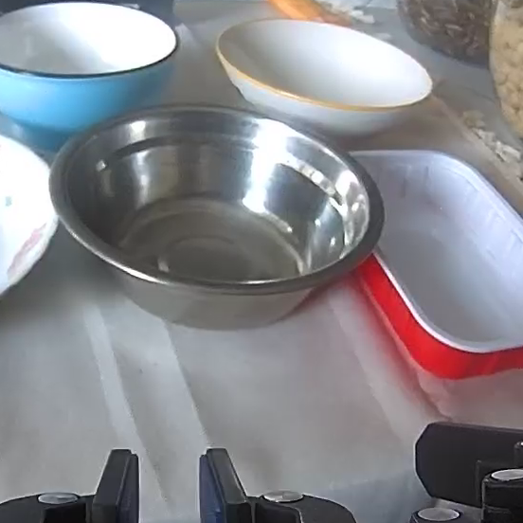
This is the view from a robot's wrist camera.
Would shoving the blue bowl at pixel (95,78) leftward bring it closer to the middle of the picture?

no

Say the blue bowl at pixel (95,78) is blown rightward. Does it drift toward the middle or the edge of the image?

the middle

